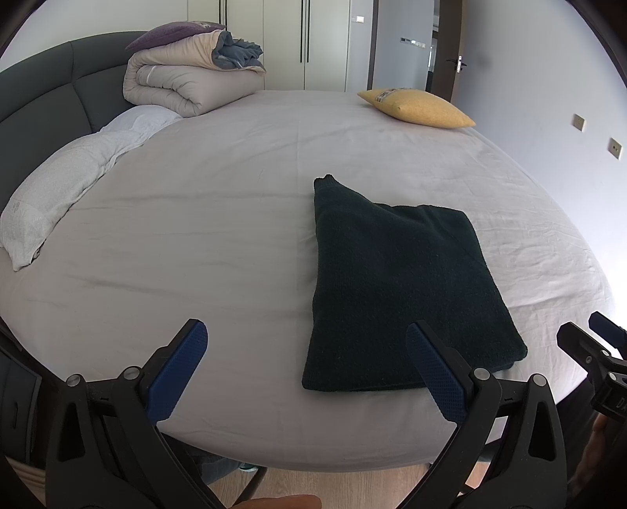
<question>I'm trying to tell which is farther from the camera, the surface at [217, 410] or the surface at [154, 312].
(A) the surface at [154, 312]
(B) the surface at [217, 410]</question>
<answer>A</answer>
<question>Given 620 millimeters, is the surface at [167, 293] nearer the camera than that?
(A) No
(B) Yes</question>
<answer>B</answer>
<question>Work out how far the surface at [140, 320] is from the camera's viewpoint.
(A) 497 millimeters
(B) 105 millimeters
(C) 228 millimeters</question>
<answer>C</answer>
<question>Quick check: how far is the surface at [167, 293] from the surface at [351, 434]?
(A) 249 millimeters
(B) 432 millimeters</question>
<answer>A</answer>
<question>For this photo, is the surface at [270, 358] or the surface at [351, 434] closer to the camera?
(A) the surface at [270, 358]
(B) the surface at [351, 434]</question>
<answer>B</answer>
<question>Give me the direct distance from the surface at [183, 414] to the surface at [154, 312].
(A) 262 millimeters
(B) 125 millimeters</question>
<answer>B</answer>
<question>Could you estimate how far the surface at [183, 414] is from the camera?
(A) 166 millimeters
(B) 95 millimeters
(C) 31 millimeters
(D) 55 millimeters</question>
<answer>A</answer>
